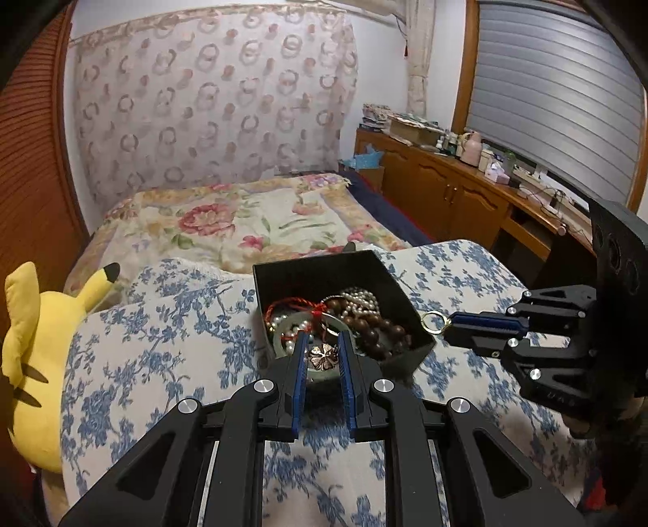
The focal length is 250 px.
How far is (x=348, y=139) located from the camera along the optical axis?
2031mm

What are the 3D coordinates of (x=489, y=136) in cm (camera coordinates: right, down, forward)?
(122.0, -102.8, 131.3)

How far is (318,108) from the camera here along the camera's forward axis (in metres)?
1.707

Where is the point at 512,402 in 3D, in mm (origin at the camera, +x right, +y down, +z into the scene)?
(206, 138, 187)

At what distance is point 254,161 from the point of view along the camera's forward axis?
1820 millimetres

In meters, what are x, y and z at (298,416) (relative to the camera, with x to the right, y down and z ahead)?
(-0.008, 0.045, 0.070)

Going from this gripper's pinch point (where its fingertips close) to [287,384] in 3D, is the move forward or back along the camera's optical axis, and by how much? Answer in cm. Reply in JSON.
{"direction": "back", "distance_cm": 4.8}

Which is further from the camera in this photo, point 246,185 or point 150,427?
point 246,185

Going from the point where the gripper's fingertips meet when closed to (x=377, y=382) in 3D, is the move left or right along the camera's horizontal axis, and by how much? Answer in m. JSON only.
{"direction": "right", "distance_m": 0.019}

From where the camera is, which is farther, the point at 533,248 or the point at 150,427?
the point at 533,248

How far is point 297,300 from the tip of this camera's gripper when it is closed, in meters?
0.134

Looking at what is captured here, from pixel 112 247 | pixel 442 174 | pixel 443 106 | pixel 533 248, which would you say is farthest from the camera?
pixel 443 106

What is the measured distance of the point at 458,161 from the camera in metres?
1.408

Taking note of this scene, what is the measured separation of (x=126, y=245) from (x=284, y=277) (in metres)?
0.857

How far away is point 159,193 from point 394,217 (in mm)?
1186

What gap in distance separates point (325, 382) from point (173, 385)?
144mm

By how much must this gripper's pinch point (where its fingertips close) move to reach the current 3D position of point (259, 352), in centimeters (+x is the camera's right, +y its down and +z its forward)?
(-6.0, 3.8, 9.3)

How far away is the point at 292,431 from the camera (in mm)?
66

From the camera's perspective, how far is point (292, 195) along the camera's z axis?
117.8cm

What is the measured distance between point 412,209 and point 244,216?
120.5cm

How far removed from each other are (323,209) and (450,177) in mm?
873

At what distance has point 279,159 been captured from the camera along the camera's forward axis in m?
1.898

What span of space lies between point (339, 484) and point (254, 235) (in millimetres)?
843

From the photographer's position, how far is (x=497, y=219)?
107.6 centimetres

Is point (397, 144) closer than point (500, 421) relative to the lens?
No

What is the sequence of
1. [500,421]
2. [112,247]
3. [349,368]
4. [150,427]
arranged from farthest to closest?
1. [112,247]
2. [500,421]
3. [150,427]
4. [349,368]

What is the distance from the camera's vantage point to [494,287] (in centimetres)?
33.0
